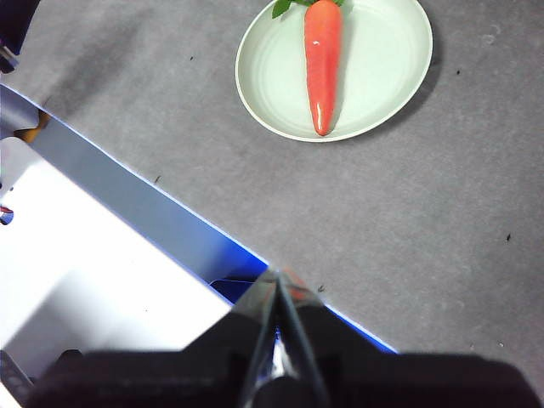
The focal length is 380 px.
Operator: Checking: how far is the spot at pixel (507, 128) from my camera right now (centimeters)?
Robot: Roughly 34.3 centimeters.
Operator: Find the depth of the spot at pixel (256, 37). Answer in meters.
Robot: It's roughly 0.443 meters from the lens.
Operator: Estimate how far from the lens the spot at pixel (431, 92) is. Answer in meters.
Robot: Looks like 0.374 meters.
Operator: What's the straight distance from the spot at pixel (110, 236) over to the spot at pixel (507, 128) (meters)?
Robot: I get 0.409 meters.
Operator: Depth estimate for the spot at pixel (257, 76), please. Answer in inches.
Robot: 17.0 inches, roughly.
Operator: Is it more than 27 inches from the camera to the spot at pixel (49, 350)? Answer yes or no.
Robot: no
